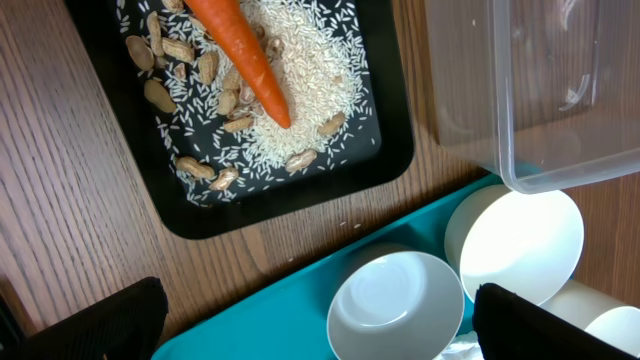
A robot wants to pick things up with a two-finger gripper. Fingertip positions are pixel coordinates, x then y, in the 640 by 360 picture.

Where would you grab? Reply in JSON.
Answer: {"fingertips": [[348, 239], [366, 270]]}

